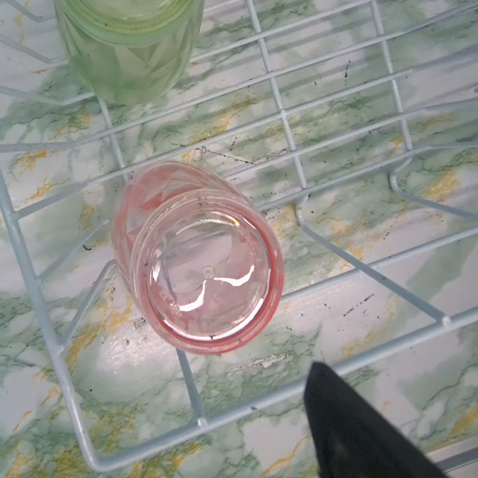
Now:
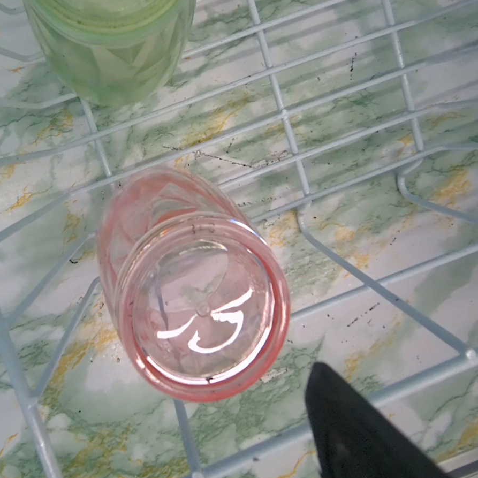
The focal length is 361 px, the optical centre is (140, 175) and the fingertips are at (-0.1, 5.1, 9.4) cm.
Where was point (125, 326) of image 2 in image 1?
[140, 288]
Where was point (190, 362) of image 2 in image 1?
[196, 323]
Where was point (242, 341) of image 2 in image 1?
[243, 306]
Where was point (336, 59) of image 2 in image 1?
[331, 65]
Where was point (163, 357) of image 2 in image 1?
[174, 318]
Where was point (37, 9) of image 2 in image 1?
[69, 13]
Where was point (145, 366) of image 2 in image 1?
[159, 322]
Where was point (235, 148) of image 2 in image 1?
[238, 146]
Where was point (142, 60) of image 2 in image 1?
[157, 60]
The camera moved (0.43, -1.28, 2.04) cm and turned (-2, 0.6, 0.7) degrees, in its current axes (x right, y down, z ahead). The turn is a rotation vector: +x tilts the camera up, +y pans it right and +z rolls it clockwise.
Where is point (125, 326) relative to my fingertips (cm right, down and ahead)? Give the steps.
In image 1: (140, 288)
Lens distortion: small
With the camera's turn undone = (140, 288) rotated by (2, -0.6, -0.7) degrees = (138, 274)
Parallax in y = 274 - 326 = -52 px
Pixels from centre = 274 - 175 = 99 px
Depth = (focal length * move down - pixels from centre * move ahead) / parallax = (361 * (-1.28) - 99 * 2.04) / (-52) = (-462.08 - 201.96) / (-52) = -664.04 / (-52) = 12.8 cm
Right of the camera ~ -0.5 cm
Down from the camera ~ 5.0 cm
From the fingertips = (right, down, depth) - fingertips = (-0.5, 5.0, 12.8) - (-0.1, 5.1, 9.4) = (-0.4, -0.1, 3.4) cm
Between the fingers? no
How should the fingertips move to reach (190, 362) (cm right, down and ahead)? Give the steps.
In image 1: (196, 323)
Lens distortion: small
With the camera's turn undone = (196, 323) rotated by (2, -0.6, -0.7) degrees = (193, 308)
Parallax in y = 308 - 362 = -54 px
Pixels from centre = 308 - 175 = 133 px
Depth = (focal length * move down - pixels from centre * move ahead) / parallax = (361 * (-1.28) - 133 * 2.04) / (-54) = (-462.08 - 271.32) / (-54) = -733.4 / (-54) = 13.6 cm
Right of the camera ~ 1.9 cm
Down from the camera ~ 6.6 cm
From the fingertips = (right, down, depth) - fingertips = (1.9, 6.6, 13.6) - (-0.1, 5.1, 9.4) = (2.0, 1.5, 4.2) cm
Between the fingers? no
